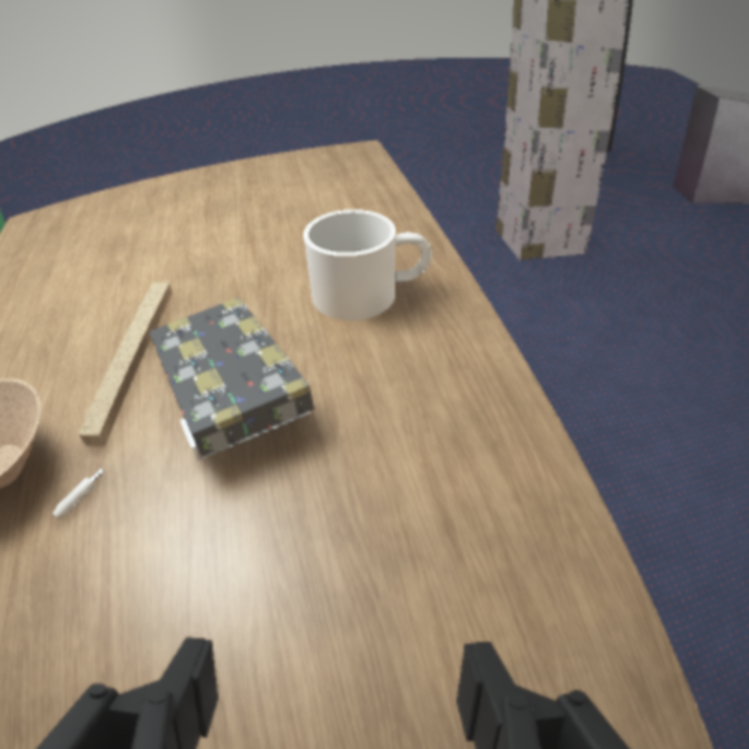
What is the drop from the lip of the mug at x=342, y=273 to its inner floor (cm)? 6
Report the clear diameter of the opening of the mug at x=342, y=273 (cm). 7
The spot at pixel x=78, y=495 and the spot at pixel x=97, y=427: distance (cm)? 6
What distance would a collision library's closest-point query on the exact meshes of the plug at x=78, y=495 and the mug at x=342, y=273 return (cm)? 24
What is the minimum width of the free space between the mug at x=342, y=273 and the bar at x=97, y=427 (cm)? 15
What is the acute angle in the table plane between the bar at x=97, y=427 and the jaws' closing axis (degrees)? 86
